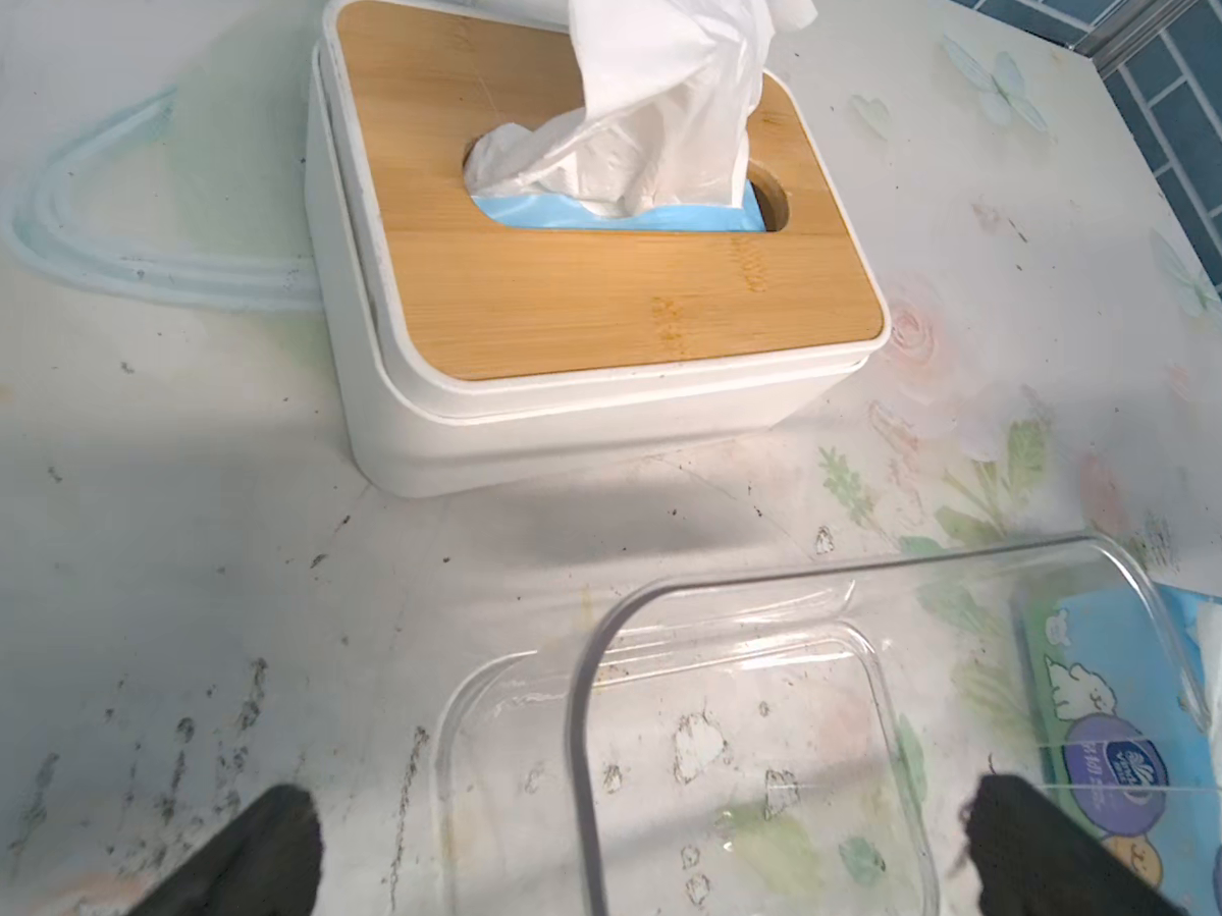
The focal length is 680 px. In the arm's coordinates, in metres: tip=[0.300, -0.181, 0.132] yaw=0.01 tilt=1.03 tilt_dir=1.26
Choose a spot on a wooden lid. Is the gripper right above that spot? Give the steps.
Wooden lid: at (520, 301)
Going straight down, the gripper lands at: (441, 791)
Error right in the image ~ -0.011 m, ignoring height (the point only appears right of the landing spot because of the viewpoint)
Error up in the image ~ 0.105 m
Image right, in the arm's axes = (cos(yaw), sin(yaw)) = (cos(0.01), sin(0.01)) = (1.000, 0.010)
Image up, in the arm's axes = (-sin(yaw), cos(yaw)) = (-0.010, 1.000)
Move = error right * image right + error up * image up = -0.011 * (1.000, 0.010) + 0.105 * (-0.010, 1.000) = (-0.012, 0.105) m
Goal = tip + move = (0.300, -0.181) + (-0.012, 0.105) = (0.288, -0.076) m
Length of the move = sqrt((-0.012)**2 + 0.105**2) = 0.106 m
Lined up (within 0.02 m)? 0.106 >= 0.02, so no
